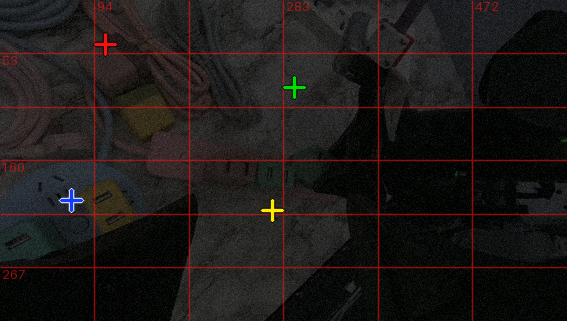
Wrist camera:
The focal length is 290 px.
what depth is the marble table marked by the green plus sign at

397 millimetres

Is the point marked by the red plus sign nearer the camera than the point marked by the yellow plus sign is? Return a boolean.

True

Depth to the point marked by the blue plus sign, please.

240 millimetres

